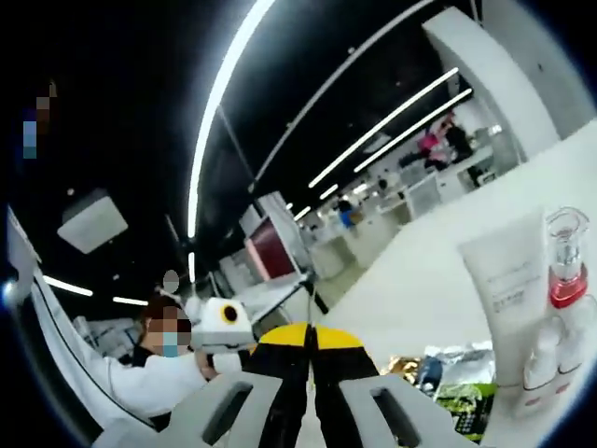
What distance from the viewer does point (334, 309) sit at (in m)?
0.595

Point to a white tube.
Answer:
[508,280]

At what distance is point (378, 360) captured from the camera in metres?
0.266

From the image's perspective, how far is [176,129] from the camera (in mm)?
1660

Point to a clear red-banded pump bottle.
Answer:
(566, 257)

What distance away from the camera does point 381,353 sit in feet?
0.917

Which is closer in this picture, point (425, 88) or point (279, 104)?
point (279, 104)

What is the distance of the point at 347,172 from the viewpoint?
181.60 inches

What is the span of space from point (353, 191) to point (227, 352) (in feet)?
15.471

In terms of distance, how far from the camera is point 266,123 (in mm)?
2600

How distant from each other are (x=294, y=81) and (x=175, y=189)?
2.339 m

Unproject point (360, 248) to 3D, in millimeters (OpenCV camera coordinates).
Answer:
(719, 227, 2783)

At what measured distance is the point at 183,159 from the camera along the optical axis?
2104 millimetres

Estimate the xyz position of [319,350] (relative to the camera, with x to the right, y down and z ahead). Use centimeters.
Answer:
(0.4, 5.2, 7.7)

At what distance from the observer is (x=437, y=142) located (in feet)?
10.402

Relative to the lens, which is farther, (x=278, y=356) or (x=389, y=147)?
(x=389, y=147)

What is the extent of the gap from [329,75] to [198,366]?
9.973ft

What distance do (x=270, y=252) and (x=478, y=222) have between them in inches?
28.82

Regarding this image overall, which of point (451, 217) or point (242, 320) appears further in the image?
point (451, 217)
